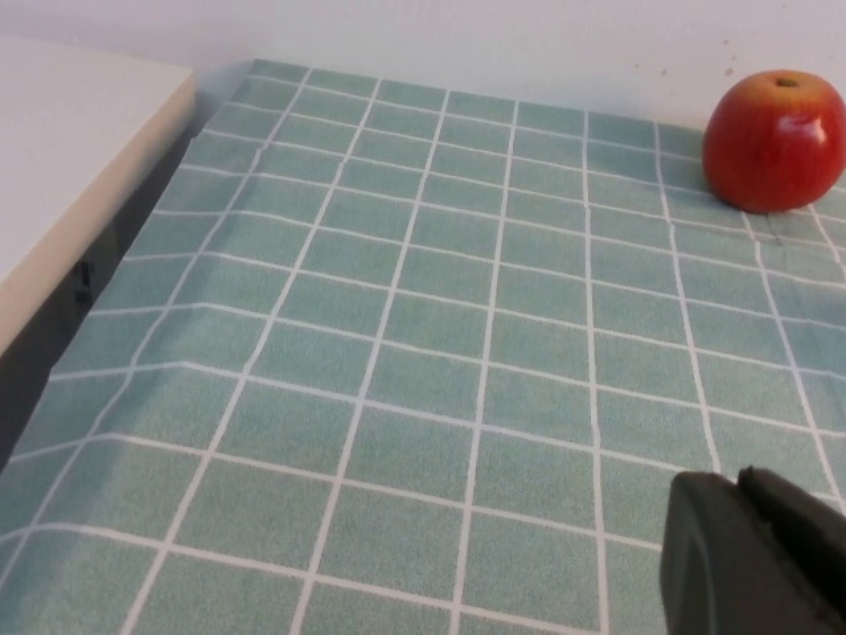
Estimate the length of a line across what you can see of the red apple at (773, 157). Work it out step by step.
True size: about 8.6 cm
Opposite edges: (773, 72), (773, 212)
Apparent size = 212 - 72 = 140 px
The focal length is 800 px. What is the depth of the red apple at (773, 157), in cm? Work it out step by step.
Depth = focal length * true size / apparent size = 800 * 8.6 / 140 = 49.1 cm
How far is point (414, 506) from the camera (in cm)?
30.9
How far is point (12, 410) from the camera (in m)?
0.403
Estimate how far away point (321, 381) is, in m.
0.354
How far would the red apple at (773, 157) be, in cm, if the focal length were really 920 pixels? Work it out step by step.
Depth = focal length * true size / apparent size = 920 * 8.6 / 140 = 56.5 cm
